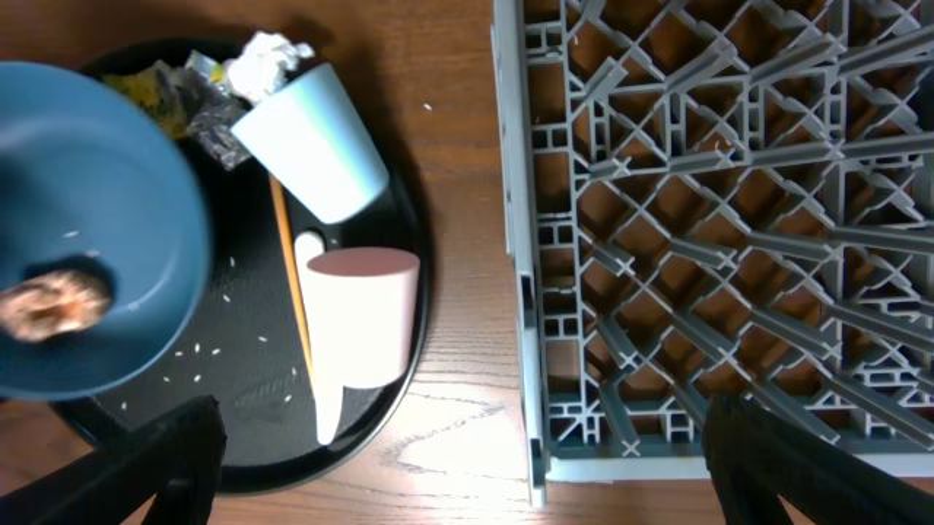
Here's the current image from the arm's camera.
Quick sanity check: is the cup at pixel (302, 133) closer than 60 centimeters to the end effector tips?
Yes
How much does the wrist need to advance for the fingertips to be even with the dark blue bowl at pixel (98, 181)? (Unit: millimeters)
277 millimeters
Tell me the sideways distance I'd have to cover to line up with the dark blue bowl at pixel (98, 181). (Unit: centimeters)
28 centimeters left
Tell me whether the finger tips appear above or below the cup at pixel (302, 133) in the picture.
Below
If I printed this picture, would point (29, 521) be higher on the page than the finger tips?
No
